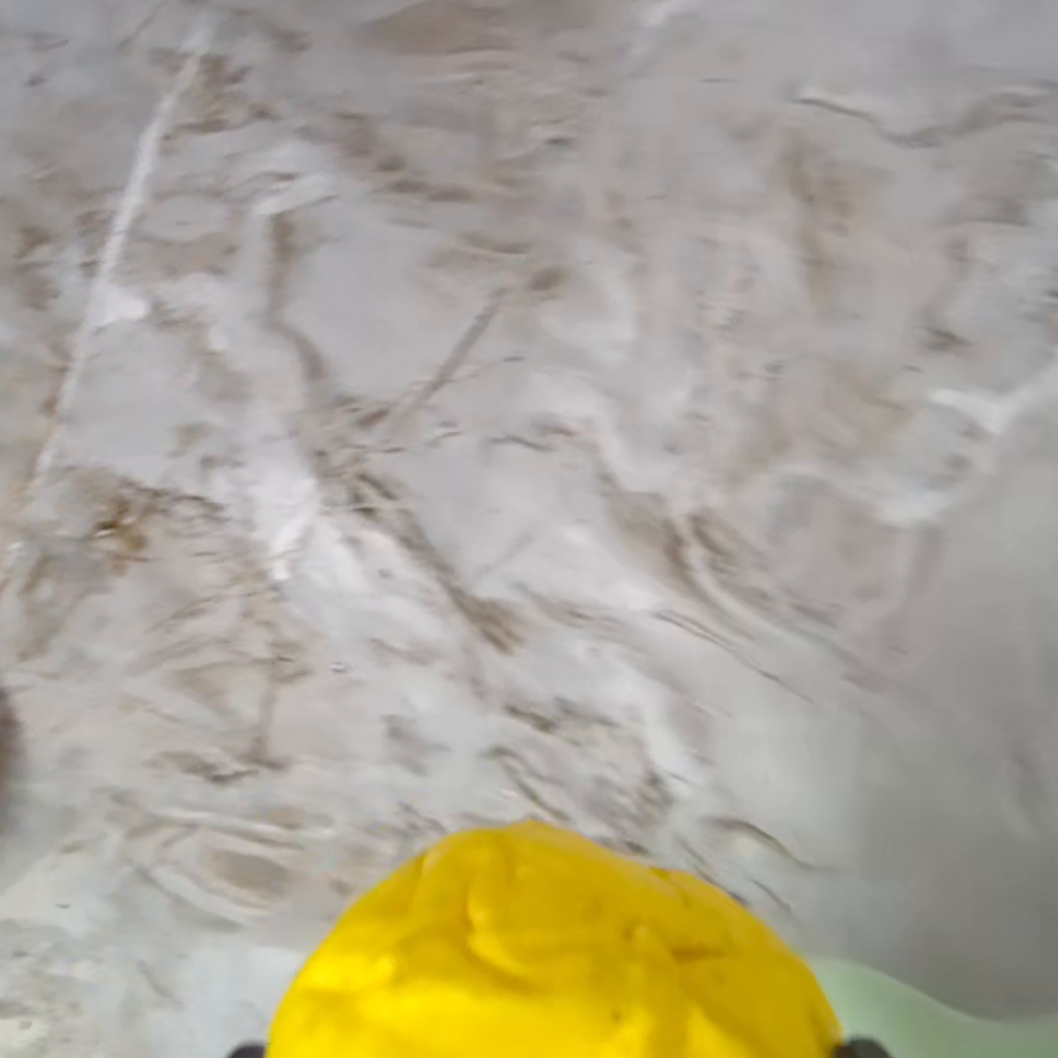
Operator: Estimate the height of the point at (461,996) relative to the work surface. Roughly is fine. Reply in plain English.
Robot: It's 21 cm up.
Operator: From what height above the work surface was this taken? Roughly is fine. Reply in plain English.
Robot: It's 30 cm up.
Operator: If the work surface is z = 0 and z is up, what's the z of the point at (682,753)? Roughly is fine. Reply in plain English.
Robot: It's 0 cm up.
